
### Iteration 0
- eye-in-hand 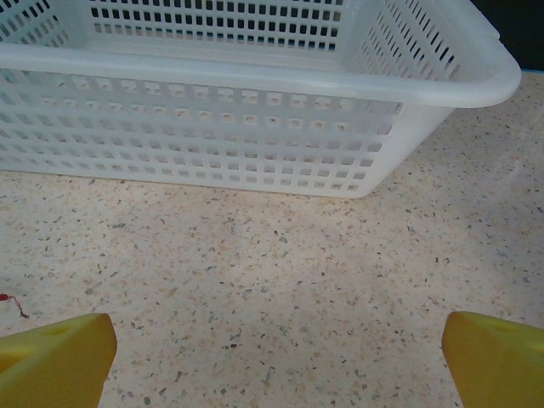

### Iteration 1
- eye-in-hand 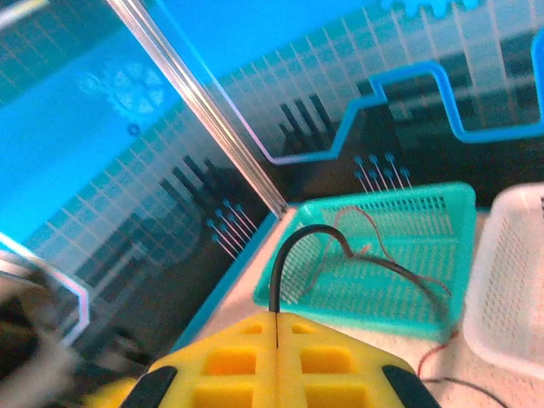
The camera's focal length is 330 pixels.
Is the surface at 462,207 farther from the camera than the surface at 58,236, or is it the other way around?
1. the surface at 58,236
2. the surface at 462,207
1. the surface at 58,236
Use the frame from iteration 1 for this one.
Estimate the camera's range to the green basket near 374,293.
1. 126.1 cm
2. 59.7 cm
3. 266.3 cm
2. 59.7 cm
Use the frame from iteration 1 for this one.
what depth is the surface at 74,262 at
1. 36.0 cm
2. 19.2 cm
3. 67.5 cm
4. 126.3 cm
3. 67.5 cm
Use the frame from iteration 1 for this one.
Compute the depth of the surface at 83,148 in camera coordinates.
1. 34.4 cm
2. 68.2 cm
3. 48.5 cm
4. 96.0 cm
2. 68.2 cm
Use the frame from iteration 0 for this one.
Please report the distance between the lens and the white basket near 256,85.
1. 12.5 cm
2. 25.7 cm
1. 12.5 cm
